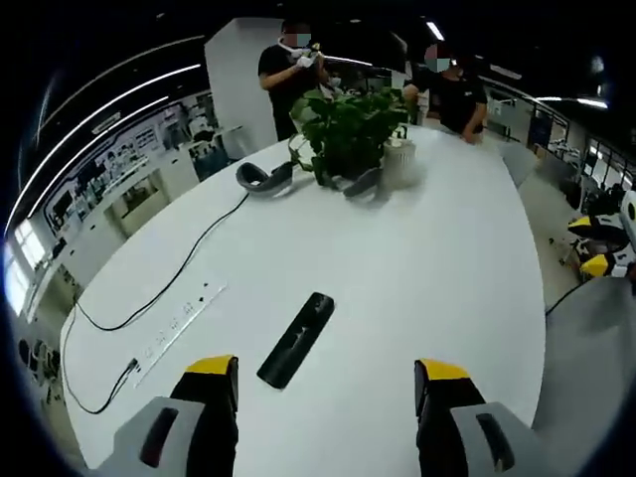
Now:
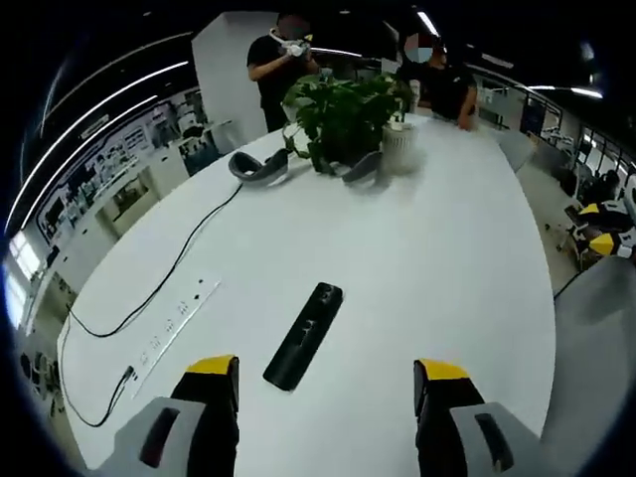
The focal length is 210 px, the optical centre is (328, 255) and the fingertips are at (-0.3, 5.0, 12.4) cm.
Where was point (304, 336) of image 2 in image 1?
[296, 340]
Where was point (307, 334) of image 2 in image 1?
[299, 338]
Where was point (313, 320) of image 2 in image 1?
[306, 326]
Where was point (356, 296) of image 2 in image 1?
[348, 304]
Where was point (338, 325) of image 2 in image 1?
[329, 331]
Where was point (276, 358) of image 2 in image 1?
[270, 358]
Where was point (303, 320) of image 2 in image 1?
[296, 326]
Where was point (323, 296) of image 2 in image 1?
[316, 305]
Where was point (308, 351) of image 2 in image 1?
[300, 353]
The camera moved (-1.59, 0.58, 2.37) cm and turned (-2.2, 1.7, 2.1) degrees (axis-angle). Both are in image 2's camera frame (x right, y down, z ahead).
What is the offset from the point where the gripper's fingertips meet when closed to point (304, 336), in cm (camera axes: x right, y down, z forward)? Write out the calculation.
Same point in image 1: (296, 340)
Lens distortion: small
Corrected for the turn = (296, 340) rotated by (2.2, -1.7, -2.1) degrees = (293, 332)
Parallax in x = 293 - 304 = -11 px
Pixels from centre = 293 - 328 = -35 px
Depth = (focal length * move right - pixels from centre * move ahead) / parallax = (210 * (-1.59) - (-35) * 2.37) / (-11) = (-333.9 - (-82.95)) / (-11) = -250.95 / (-11) = 22.8 cm
Right of the camera ≈ -2.8 cm
Down from the camera ≈ 9.3 cm
Offset = (right, down, depth) - fingertips = (-2.8, 9.3, 22.8) - (-0.3, 5.0, 12.4) = (-2.5, 4.3, 10.4) cm
Between the fingers? no
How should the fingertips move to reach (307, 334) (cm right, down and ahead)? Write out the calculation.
Same point in image 1: (299, 338)
Lens distortion: too large to triangulate
Depth ≈ 23.9 cm
Right of the camera ≈ -2.5 cm
Down from the camera ≈ 9.5 cm
Offset = (right, down, depth) - fingertips = (-2.5, 9.5, 23.9) - (-0.3, 5.0, 12.4) = (-2.2, 4.5, 11.5) cm
Between the fingers? no
